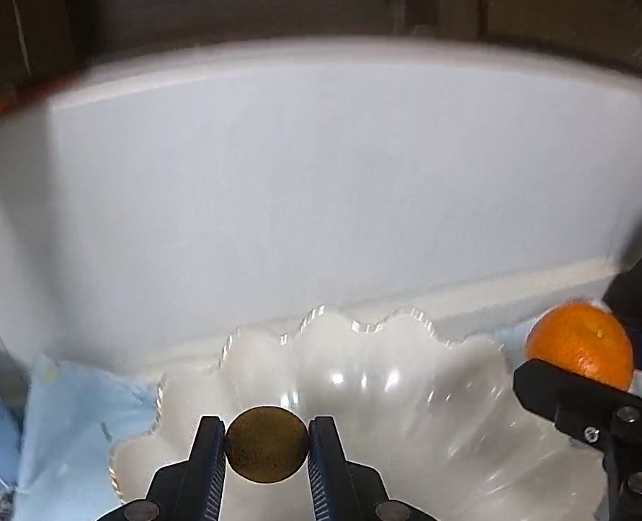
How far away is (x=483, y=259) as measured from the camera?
37.4 cm

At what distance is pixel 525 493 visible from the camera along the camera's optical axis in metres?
0.23

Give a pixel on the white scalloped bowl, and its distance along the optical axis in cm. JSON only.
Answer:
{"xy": [416, 403], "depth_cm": 30.7}

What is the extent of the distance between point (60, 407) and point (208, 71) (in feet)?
0.82

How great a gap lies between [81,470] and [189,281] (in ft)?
0.55

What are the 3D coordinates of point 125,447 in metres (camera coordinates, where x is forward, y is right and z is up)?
(0.218, -0.110, -0.105)

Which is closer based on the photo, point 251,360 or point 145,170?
point 145,170

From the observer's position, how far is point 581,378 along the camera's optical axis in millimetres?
118

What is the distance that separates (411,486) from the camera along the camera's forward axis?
10.40 inches

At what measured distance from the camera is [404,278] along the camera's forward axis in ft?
1.16

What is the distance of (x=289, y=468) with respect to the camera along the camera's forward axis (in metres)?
0.11

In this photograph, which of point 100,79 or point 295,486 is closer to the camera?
point 100,79

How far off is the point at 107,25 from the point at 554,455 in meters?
0.47

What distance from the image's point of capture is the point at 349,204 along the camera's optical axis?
30.3cm

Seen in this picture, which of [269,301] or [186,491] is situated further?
[269,301]

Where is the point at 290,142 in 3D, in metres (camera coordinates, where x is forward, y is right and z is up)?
(0.267, -0.018, 0.073)

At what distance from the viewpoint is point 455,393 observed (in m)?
0.30

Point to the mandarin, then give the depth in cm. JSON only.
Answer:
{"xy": [578, 345], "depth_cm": 12.9}

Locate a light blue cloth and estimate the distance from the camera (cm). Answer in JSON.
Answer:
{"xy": [68, 425], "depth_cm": 27.2}

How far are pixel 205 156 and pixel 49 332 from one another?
17.0 cm

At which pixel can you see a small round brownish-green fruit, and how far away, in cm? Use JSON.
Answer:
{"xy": [267, 455], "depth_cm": 10.6}
